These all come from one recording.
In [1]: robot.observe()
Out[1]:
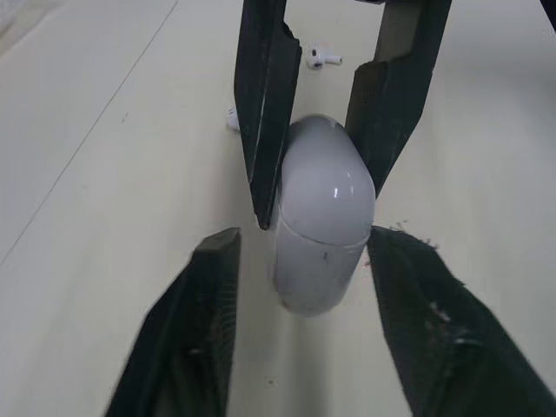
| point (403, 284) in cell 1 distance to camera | 7 centimeters |
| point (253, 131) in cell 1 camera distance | 8 centimeters |
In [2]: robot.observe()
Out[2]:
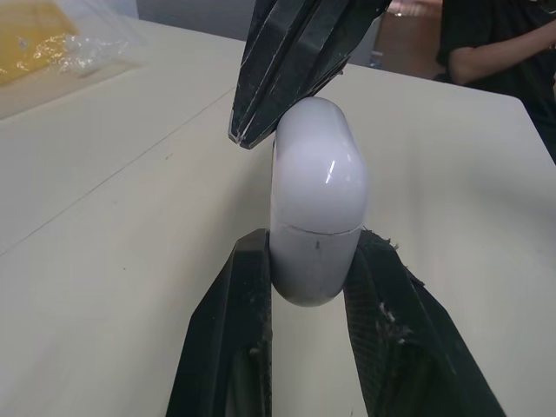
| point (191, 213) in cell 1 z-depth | 20 centimeters |
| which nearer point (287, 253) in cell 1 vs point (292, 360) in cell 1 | Point (287, 253) in cell 1 |
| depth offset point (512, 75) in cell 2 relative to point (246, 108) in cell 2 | 80 centimeters |
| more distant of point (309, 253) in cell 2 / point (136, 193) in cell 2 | Point (136, 193) in cell 2 |
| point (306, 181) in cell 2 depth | 7 centimeters |
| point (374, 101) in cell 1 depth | 8 centimeters |
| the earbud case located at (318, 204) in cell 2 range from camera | 7 centimeters |
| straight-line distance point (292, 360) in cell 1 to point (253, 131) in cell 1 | 11 centimeters |
